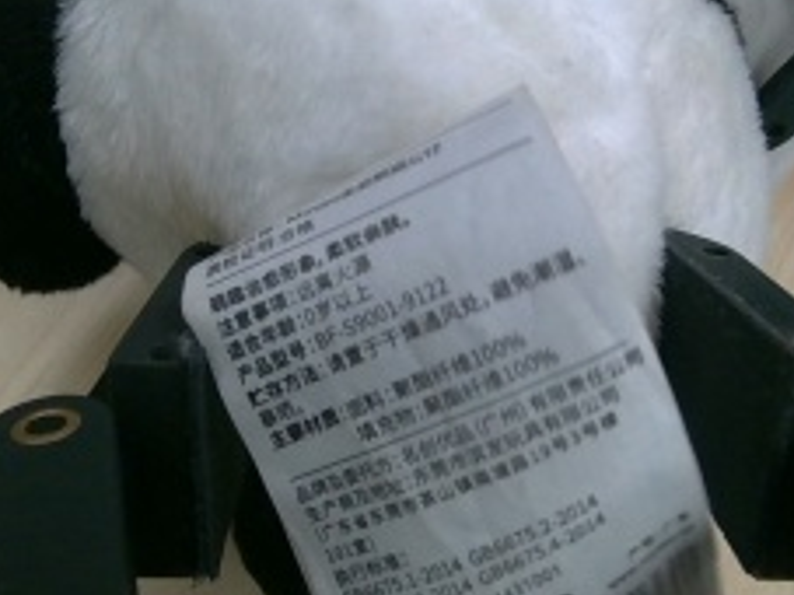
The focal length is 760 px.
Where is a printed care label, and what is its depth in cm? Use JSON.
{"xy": [417, 327], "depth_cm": 7.0}
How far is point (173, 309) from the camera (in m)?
0.079
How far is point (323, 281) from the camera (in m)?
0.073
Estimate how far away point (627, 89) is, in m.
0.082
